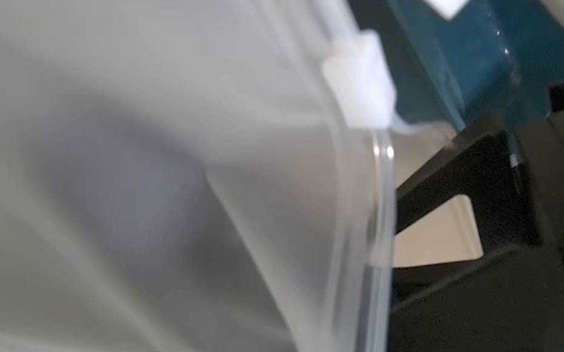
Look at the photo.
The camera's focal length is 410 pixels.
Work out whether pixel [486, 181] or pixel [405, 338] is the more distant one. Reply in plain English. Pixel [486, 181] is more distant.
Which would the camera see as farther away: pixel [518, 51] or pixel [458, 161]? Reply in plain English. It's pixel [518, 51].
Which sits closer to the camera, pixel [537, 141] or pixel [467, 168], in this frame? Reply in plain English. Pixel [537, 141] is nearer.
